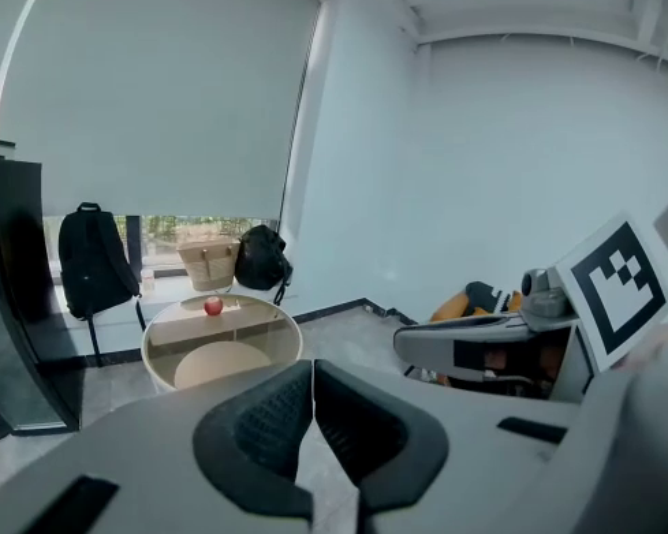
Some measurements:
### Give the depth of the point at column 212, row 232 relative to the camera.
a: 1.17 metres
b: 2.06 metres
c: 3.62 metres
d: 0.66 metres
a

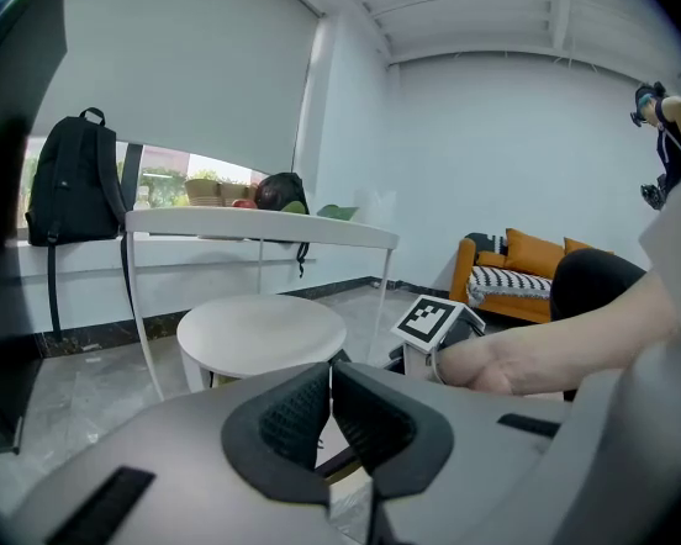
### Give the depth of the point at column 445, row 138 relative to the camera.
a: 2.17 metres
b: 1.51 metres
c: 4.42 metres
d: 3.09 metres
b

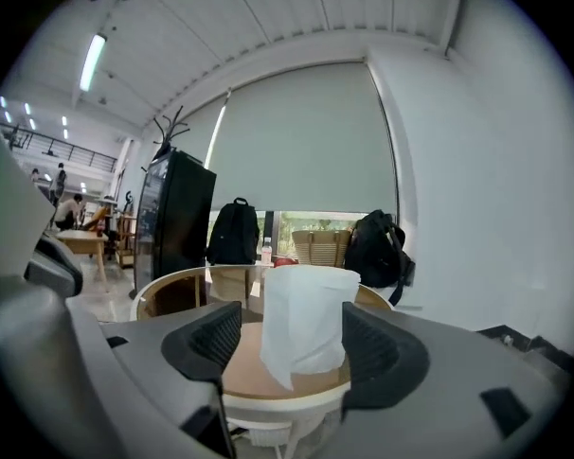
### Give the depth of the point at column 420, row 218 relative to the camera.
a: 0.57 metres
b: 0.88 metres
a

